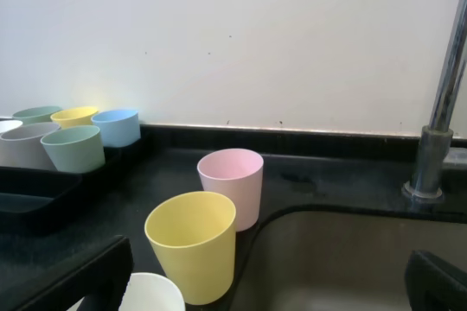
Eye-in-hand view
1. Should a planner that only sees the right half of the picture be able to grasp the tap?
Yes
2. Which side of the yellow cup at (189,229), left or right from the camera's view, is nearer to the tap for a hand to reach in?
Right
